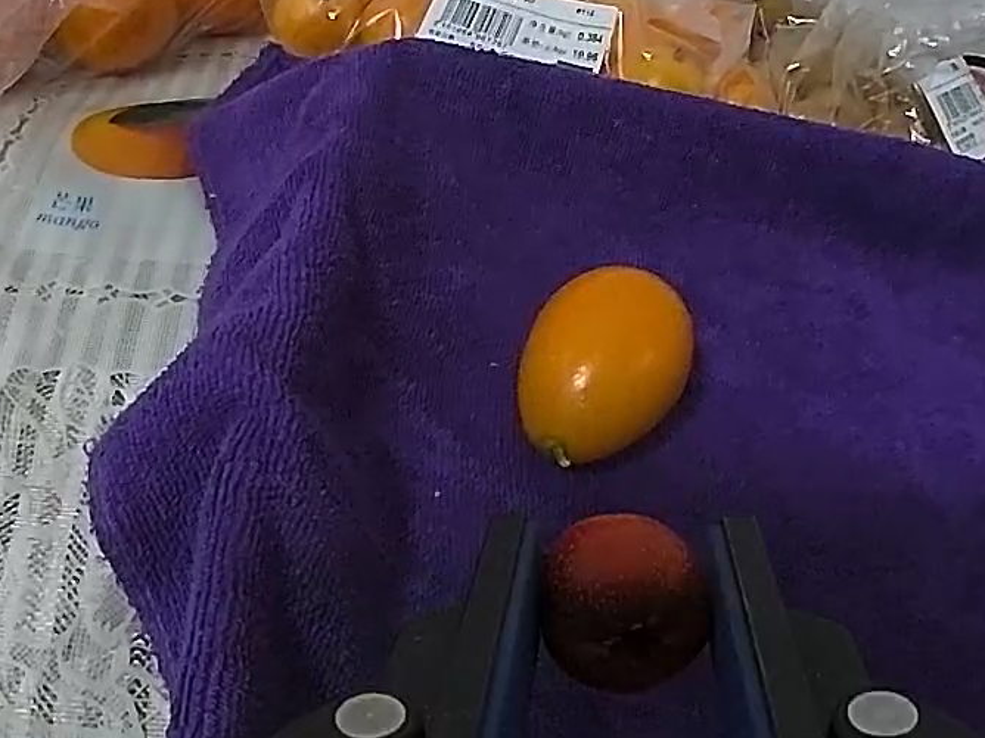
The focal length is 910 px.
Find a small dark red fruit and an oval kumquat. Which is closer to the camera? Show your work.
Small dark red fruit: at (630, 603), depth ≈ 10.6 cm
Oval kumquat: at (608, 363), depth ≈ 16.8 cm
Depths: 10.6 < 16.8
Answer: small dark red fruit
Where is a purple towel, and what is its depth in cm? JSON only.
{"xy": [932, 323], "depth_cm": 24.8}
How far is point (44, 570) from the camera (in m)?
0.13
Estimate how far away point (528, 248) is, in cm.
21.3
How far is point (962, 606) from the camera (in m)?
0.17
